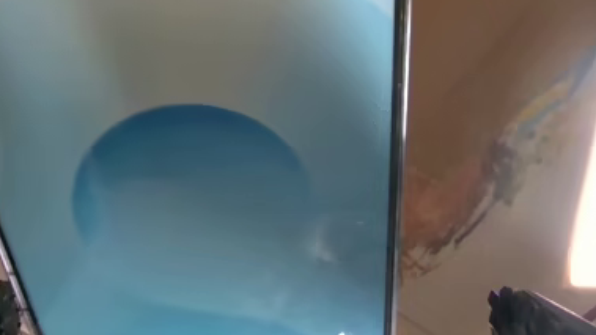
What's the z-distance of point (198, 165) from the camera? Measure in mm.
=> roughly 84 mm
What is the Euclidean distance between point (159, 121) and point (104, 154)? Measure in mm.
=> roughly 11 mm
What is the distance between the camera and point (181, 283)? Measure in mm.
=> roughly 97 mm
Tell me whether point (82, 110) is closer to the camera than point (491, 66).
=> yes
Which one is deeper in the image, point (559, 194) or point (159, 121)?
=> point (559, 194)
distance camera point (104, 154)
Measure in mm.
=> roughly 81 mm
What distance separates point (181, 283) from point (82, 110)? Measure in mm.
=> roughly 39 mm
